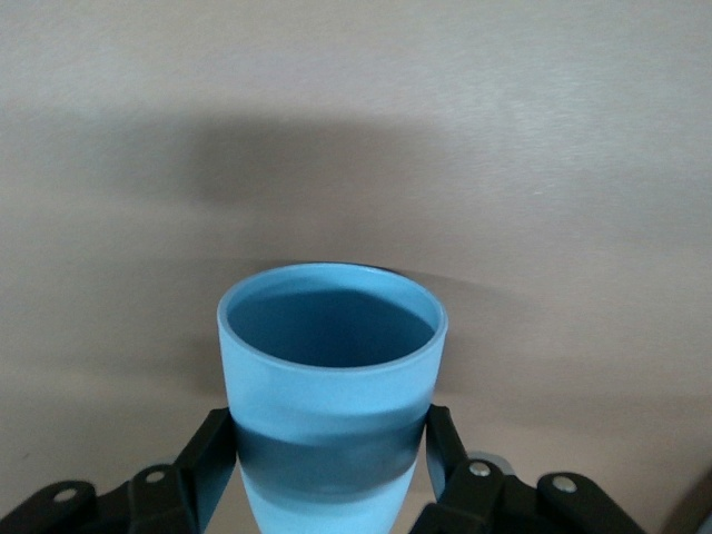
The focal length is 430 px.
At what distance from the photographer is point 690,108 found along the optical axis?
0.497 feet

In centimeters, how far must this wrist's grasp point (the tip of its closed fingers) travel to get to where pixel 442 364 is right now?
5.6

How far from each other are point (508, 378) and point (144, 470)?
14.4cm

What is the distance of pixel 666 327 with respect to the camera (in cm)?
17.7

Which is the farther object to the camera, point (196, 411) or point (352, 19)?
point (196, 411)

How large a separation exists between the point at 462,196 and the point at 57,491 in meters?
0.153

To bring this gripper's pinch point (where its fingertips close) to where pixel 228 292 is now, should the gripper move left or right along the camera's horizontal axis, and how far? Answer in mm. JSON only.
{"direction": "left", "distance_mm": 36}

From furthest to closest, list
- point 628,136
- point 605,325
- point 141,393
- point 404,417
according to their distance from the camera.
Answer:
1. point 141,393
2. point 605,325
3. point 628,136
4. point 404,417

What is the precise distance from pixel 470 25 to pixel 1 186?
7.75 inches

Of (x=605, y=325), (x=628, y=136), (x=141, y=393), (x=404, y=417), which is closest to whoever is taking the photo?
(x=404, y=417)

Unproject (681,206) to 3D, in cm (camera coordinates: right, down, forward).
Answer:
(12.2, -2.4, 16.2)

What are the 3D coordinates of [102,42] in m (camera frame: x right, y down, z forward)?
(-0.095, -0.084, 0.159)

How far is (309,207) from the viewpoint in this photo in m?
0.172

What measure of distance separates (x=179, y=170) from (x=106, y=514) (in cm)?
12.0

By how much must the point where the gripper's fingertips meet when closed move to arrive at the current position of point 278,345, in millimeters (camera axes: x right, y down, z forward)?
(-22, -28, 15)

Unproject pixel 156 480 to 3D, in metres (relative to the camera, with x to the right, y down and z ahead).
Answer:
(-0.052, 0.054, 0.109)

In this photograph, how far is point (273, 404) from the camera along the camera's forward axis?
0.127 meters

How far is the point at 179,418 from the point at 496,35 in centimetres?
21.3

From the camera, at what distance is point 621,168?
0.159 metres

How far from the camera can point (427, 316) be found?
6.39 inches

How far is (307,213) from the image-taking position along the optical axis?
172 mm

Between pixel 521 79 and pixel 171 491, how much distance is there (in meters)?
0.167

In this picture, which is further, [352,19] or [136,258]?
[136,258]

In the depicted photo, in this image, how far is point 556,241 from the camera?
169 millimetres

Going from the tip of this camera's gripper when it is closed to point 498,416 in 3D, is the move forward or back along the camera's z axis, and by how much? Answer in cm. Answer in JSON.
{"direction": "forward", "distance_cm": 3.1}

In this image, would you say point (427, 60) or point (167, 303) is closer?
point (427, 60)

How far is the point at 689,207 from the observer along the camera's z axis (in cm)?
16.2
